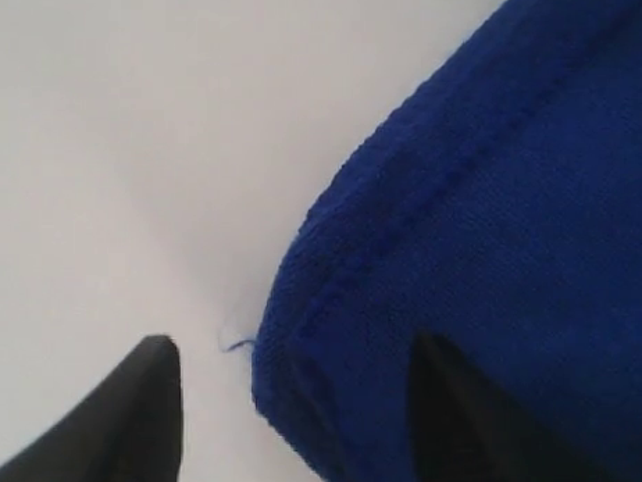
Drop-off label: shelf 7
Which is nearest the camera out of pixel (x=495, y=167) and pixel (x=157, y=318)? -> Pixel (x=495, y=167)
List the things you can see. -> A blue cloth with a loose thread, a pale surface and two dark gripper fingers.
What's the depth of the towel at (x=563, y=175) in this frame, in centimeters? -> About 16.2 centimetres
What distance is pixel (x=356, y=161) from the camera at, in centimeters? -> About 17.7 centimetres
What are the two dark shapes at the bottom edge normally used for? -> They look like gripper fingers, which are used for grasping and holding things.
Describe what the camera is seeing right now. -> A piece of dark blue fabric with a hemmed edge lies on a plain pale surface, with a loose thread sticking out near its corner. Two blurry dark gripper fingers reach in from the bottom of the view.
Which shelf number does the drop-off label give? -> The label gives shelf 7.
